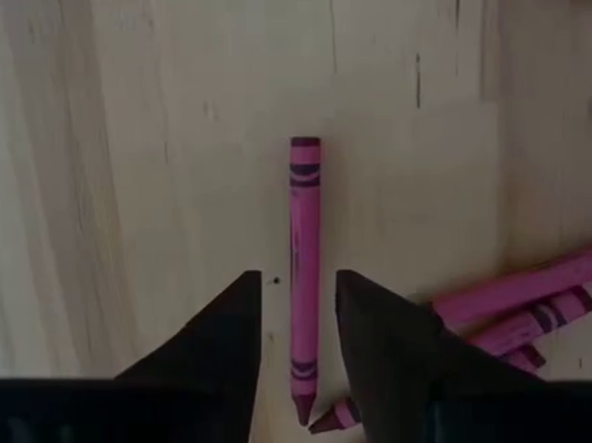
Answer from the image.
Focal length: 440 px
Is the distance from the gripper's pointing line to the purple crayon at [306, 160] at most 0.5 inches? True or false?
Answer: False
moving the gripper 2 inches forward: do the fingertips end up short of the purple crayon? True or false?
Answer: False
